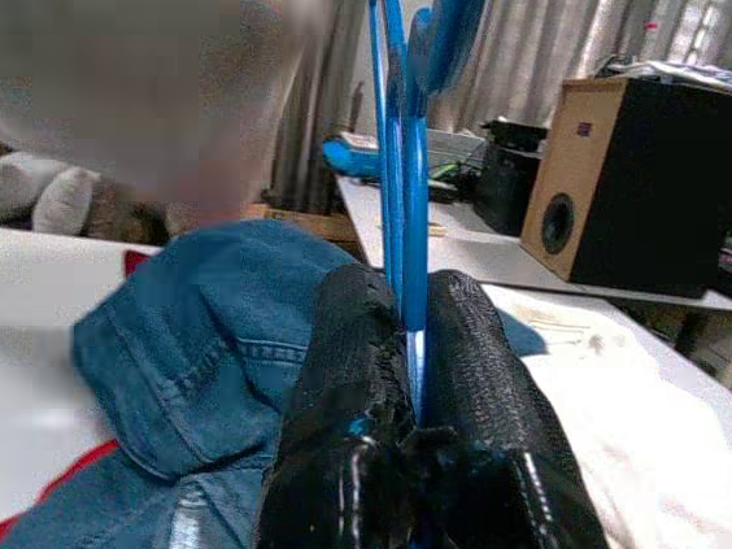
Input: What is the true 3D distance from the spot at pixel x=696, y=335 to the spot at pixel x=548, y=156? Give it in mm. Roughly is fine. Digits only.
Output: 442
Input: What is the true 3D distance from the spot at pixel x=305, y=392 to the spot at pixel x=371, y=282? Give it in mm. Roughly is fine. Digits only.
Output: 24
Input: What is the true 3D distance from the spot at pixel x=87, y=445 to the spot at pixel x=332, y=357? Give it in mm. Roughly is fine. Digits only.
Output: 334
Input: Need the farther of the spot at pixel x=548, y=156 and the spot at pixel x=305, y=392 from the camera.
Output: spot at pixel x=548, y=156
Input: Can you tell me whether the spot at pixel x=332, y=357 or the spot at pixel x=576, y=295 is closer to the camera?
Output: spot at pixel x=332, y=357
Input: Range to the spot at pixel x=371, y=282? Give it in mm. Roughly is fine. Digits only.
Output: 83
